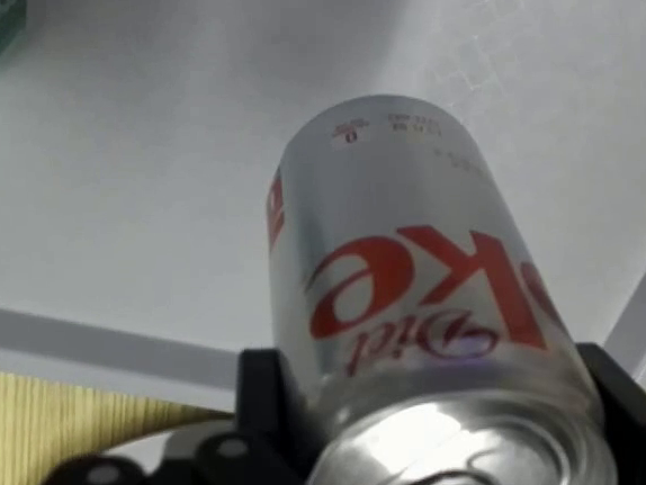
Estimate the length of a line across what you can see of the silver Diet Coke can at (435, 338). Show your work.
Physical size ~ 5.0 cm
Edge pixels: (283, 376), (556, 309)
Size in the image = sqrt((556 - 283)**2 + (376 - 309)**2) = 281 px
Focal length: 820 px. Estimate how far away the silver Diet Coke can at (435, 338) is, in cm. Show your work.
Depth = focal length * physical size / size in the image = 820 * 5.0 / 281 = 14.6 cm
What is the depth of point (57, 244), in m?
0.32
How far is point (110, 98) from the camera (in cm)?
28.1
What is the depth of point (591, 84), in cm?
27.2
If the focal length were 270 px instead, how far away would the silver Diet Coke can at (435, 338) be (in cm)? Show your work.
Depth = focal length * physical size / size in the image = 270 * 5.0 / 281 = 4.8 cm
